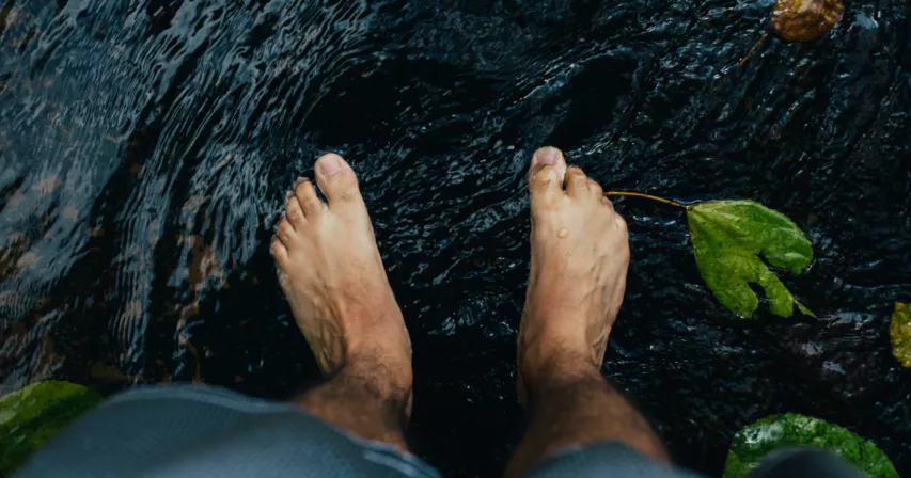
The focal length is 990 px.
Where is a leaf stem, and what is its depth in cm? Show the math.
Pixel: (647, 197)
Opposite edges: (606, 192), (691, 206)
Size in the image = sqrt((691 - 606)^2 + (206 - 192)^2) = 86 px
Physical size ≈ 8.5 cm
Distance = focal length * physical size / size in the image = 990 * 8.5 / 86 = 97.8 cm
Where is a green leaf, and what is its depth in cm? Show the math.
Pixel: (742, 251)
Opposite edges: (691, 206), (812, 313)
Size in the image = sqrt((812 - 691)^2 + (313 - 206)^2) = 162 px
Physical size ≈ 15.1 cm
Distance = focal length * physical size / size in the image = 990 * 15.1 / 162 = 92.3 cm
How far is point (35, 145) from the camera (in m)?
0.950
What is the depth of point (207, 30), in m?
0.965
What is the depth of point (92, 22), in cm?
96.4
